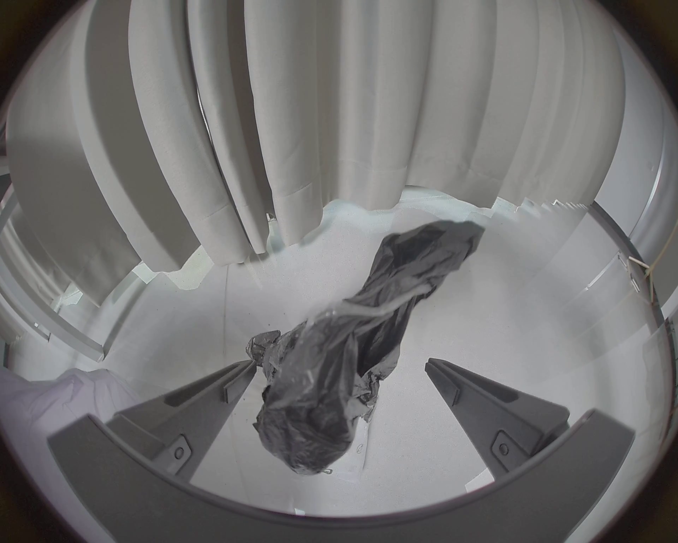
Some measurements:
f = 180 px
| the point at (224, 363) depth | 183 mm |
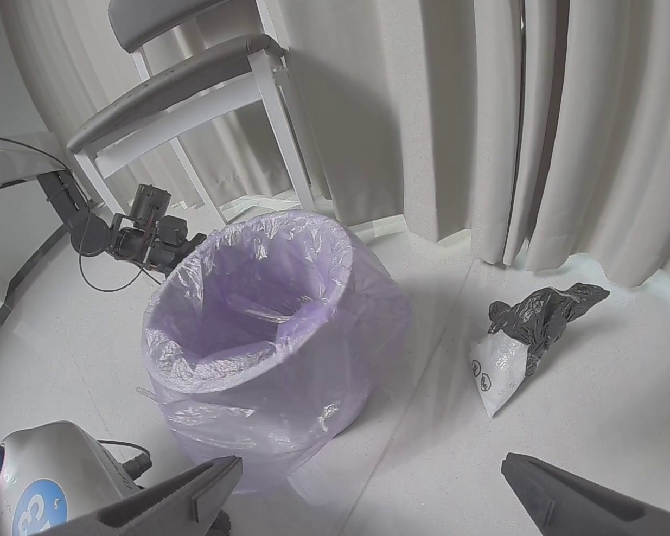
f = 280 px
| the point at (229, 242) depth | 348 mm |
